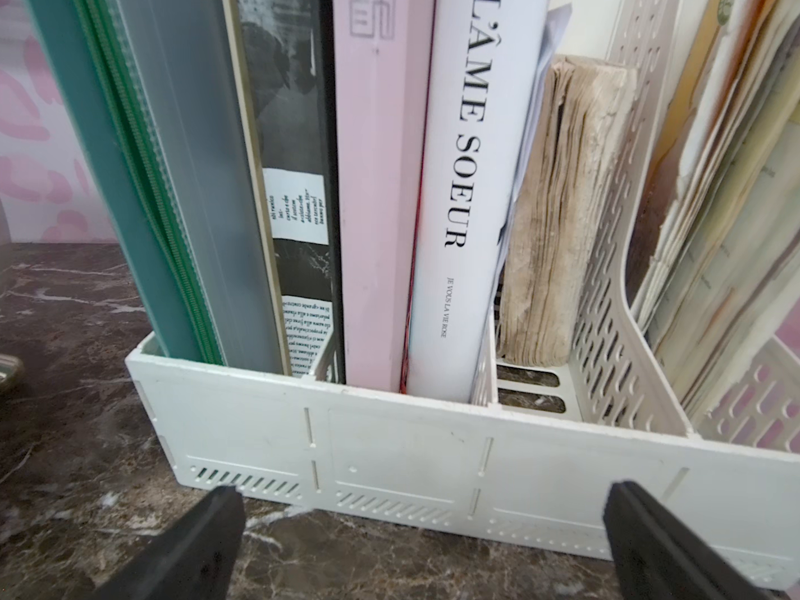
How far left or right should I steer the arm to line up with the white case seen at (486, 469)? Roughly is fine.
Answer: Right by 0.03 m
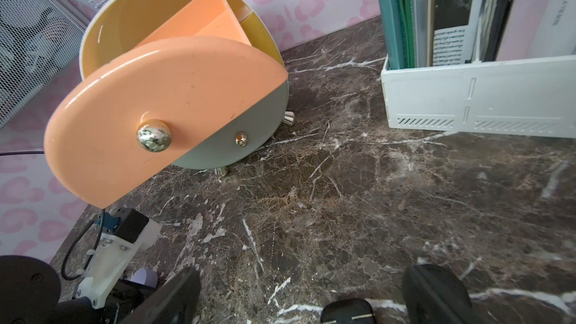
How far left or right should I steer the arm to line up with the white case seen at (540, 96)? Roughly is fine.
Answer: Right by 0.21 m
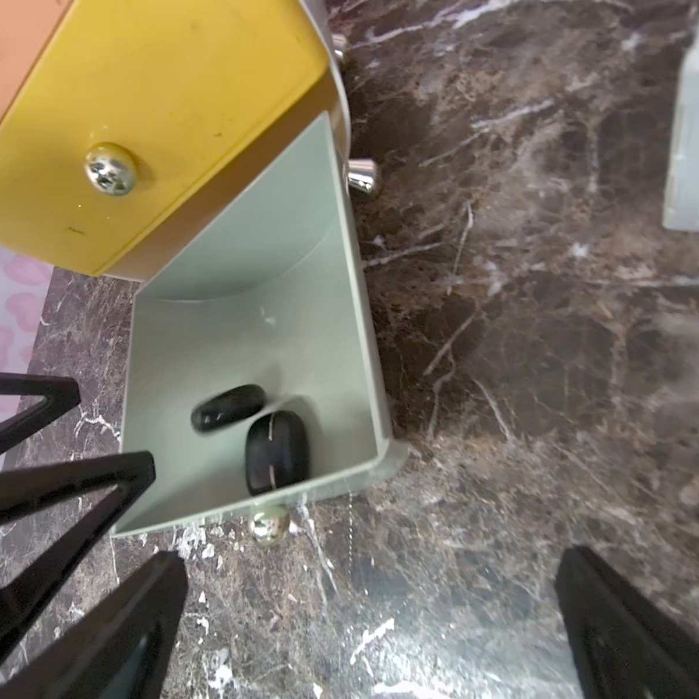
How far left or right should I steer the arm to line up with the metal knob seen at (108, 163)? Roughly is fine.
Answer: Left by 0.13 m
